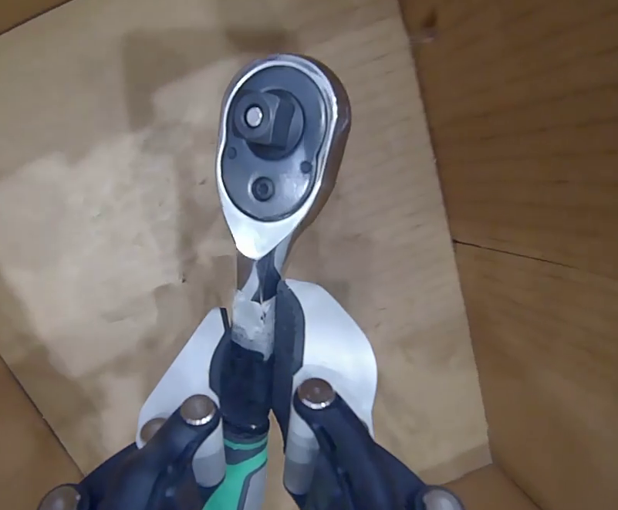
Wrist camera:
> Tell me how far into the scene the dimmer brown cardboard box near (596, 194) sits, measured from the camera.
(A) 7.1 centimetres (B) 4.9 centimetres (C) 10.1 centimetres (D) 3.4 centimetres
(C) 10.1 centimetres
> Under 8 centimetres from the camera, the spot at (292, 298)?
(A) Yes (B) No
(B) No
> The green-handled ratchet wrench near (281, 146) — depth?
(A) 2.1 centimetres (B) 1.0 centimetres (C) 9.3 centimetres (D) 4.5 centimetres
(C) 9.3 centimetres
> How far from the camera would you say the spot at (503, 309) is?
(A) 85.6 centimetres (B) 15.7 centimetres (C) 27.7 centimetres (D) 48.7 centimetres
(B) 15.7 centimetres
